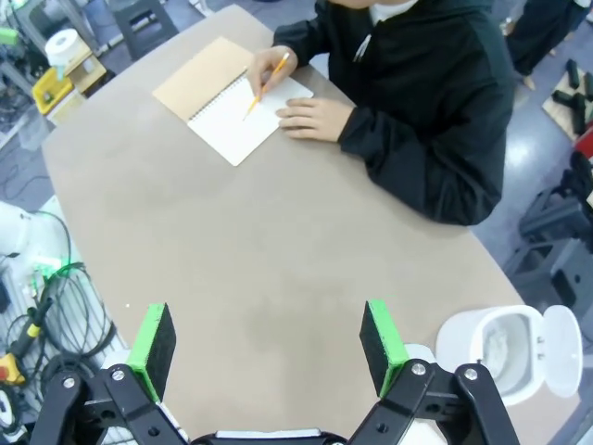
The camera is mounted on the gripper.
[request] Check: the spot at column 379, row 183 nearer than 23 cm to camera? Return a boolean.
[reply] False
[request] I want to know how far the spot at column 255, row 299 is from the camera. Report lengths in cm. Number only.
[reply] 52.5
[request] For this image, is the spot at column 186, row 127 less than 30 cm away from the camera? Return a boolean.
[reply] False
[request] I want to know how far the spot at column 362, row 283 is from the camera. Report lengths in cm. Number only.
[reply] 52.2
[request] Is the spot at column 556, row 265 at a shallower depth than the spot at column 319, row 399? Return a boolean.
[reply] False
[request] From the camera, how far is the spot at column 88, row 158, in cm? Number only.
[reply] 61.3
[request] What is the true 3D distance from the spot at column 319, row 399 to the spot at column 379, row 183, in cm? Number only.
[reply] 36.1
